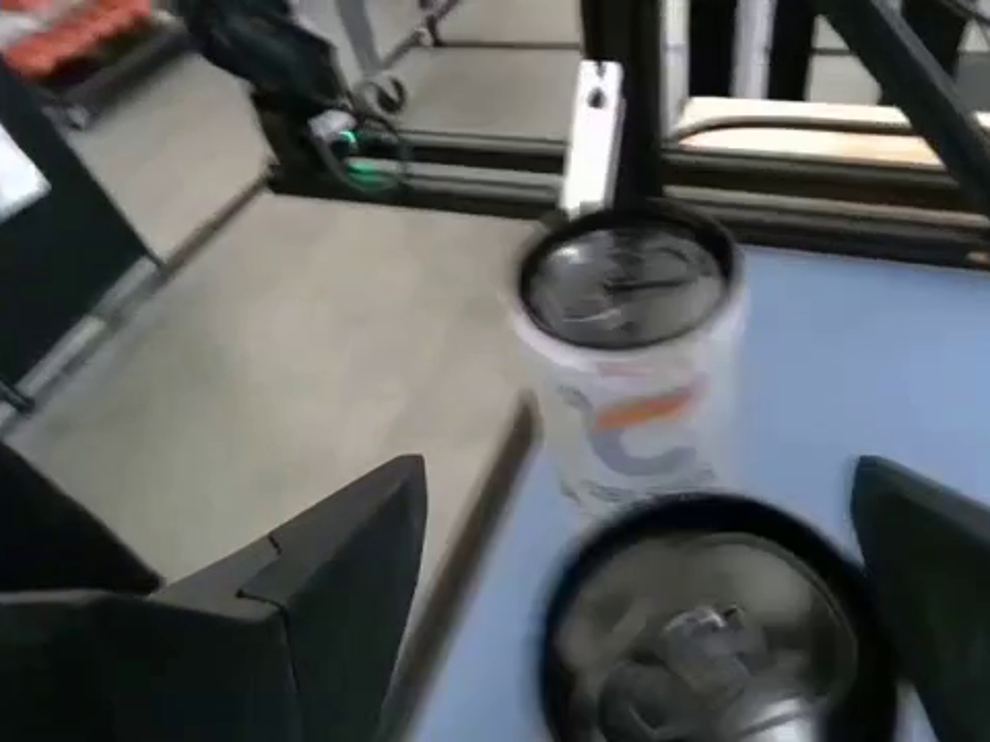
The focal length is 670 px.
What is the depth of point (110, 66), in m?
2.65
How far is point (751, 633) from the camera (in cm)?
10.0
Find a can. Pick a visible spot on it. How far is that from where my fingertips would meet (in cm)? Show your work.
Where the fingertips would meet: pixel (647, 488), depth ≈ 10.9 cm
Can: pixel (628, 306), depth ≈ 15.7 cm
Forward = object depth - fingertip depth = 15.7 - 10.9 = 4.8 cm
Right of the fingertips ≈ 0.0 cm
Down from the fingertips ≈ -3.5 cm
Distance = √(forward² + right² + down²) = √(4.8² + 0.0² + (-3.5)²) = 5.9 cm
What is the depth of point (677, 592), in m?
0.11
